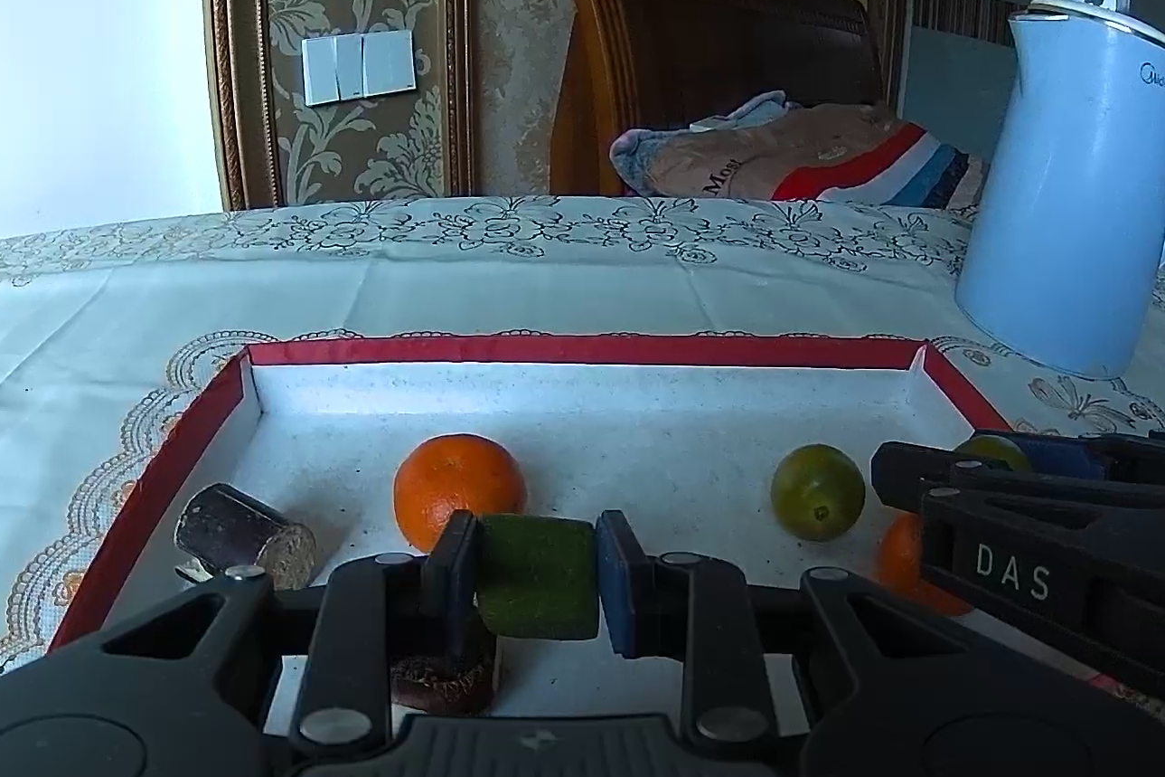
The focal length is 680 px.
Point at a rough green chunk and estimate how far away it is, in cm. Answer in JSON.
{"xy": [540, 577], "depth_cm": 13.1}
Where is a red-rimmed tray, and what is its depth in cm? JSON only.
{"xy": [580, 351], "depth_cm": 28.2}
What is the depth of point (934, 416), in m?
0.273
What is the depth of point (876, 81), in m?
2.227
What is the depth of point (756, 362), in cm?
28.5
